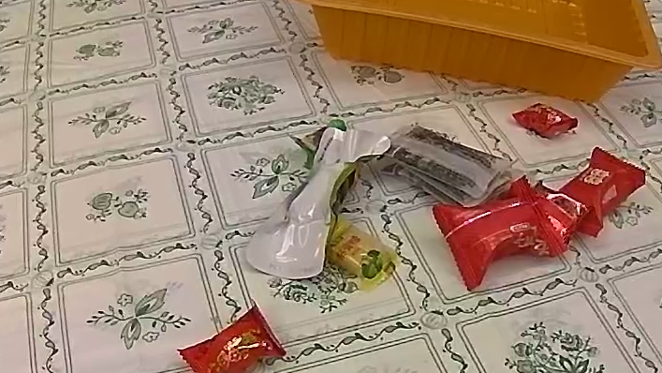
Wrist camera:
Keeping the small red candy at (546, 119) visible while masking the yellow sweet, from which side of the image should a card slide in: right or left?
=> left
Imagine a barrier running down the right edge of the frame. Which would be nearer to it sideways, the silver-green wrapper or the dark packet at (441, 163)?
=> the dark packet
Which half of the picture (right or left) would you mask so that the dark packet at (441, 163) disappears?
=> right
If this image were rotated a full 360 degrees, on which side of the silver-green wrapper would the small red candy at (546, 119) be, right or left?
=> right
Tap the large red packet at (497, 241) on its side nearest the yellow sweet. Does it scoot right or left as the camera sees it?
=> right
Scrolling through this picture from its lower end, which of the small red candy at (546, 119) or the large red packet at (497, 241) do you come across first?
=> the large red packet
